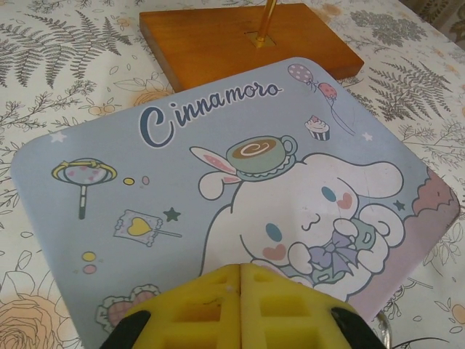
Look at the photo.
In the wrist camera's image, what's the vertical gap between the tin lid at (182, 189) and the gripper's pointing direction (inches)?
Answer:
Target offset 0.6 inches up.
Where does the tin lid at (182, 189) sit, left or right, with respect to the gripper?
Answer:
Left, that's it.
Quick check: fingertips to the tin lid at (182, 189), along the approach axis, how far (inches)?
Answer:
Still 1.4 inches.
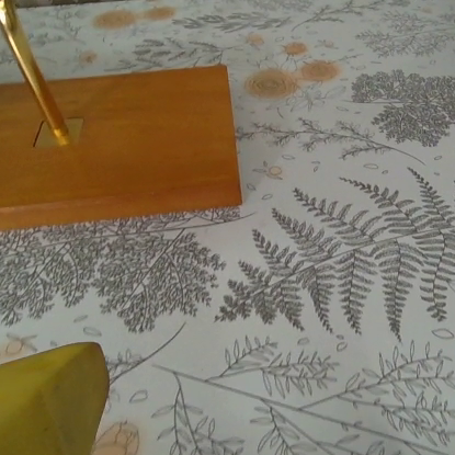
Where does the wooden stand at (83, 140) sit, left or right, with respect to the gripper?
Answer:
Left, that's it.
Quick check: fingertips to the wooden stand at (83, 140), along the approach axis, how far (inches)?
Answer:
Still 6.9 inches.
